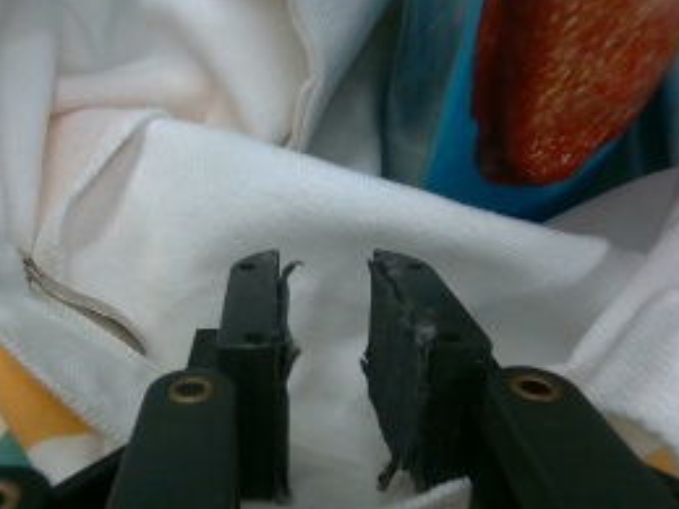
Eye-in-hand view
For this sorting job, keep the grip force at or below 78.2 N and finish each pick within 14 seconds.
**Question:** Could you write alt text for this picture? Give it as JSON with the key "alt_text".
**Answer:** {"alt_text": "A black two-jaw gripper with ragged pads over rumpled white cloth, with a blue item bearing a reddish-brown picture at the upper right."}

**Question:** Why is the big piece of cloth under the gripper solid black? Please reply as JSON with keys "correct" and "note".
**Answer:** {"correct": false, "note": "The big piece of cloth under the gripper is white, not black."}

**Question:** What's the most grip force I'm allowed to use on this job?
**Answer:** The grip force may be at most 78.2 N.

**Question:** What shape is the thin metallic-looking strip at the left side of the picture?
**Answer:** It is a long, narrow, gently curved strip.

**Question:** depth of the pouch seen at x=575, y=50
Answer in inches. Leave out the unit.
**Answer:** 5

